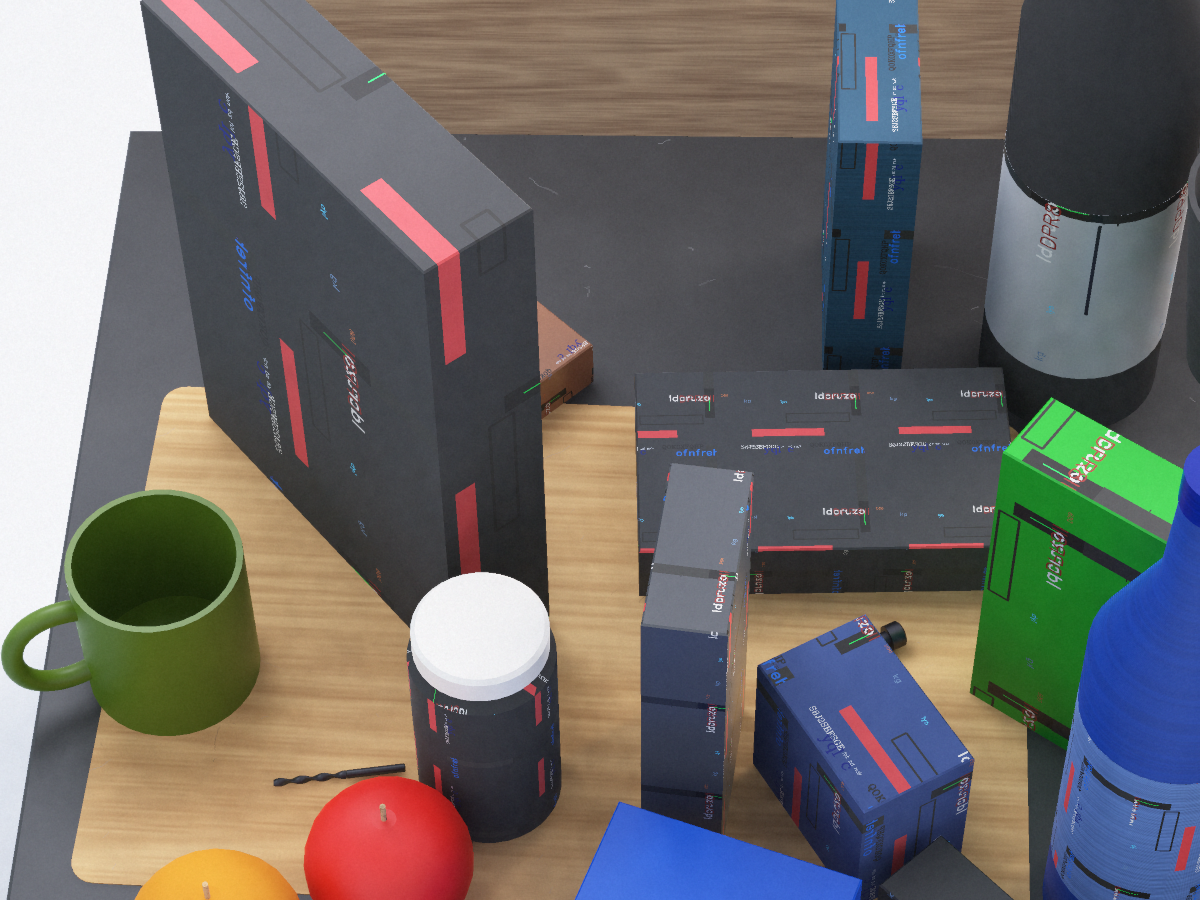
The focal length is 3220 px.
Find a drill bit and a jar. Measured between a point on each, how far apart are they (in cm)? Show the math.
Drill bit: at (343, 774), depth ≈ 145.5 cm
Jar: at (486, 703), depth ≈ 134.8 cm
Offset in the image plane ≈ 7.9 cm
Depth offset = 145.5 - 134.8 = 10.7 cm
Total distance = √(offset in the image plane² + depth offset²) = √(7.9² + 10.7²) = 13.3 cm
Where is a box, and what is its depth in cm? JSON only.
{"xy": [696, 645], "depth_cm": 129.9}
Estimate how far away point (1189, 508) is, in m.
1.18
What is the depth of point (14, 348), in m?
2.48
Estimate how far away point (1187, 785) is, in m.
1.27
